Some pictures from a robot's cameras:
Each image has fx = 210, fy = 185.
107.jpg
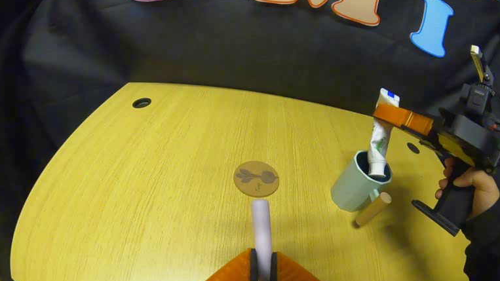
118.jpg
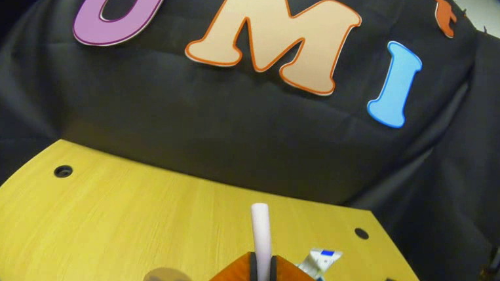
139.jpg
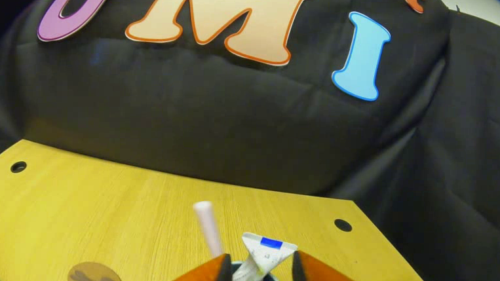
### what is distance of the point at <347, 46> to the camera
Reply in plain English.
Maybe 0.423 m.

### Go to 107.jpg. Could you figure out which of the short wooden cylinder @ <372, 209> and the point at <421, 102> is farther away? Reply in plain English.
The more distant is the point at <421, 102>.

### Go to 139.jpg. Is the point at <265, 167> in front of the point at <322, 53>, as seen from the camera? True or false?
false

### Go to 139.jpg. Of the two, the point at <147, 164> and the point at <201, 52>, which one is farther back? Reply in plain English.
The point at <147, 164> is further away.

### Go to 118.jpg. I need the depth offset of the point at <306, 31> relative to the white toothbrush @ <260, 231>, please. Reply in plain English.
0.268 m more distance.

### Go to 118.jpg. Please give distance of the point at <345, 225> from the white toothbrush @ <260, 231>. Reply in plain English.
~0.556 m

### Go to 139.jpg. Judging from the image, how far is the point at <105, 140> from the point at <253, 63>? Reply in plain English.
It comes to 0.384 m.

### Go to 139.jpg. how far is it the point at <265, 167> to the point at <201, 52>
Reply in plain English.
Looks like 0.341 m.

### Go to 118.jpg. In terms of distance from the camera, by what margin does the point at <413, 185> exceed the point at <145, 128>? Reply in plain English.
I'd say 0.157 m.

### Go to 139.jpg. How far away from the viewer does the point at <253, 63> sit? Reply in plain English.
Estimated at 0.410 m.

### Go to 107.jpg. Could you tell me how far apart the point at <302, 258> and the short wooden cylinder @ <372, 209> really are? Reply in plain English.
0.133 m or so.

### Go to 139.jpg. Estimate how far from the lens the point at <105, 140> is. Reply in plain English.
Roughly 0.413 m.

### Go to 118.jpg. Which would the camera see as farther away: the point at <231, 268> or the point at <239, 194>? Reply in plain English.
The point at <239, 194> is the more distant one.

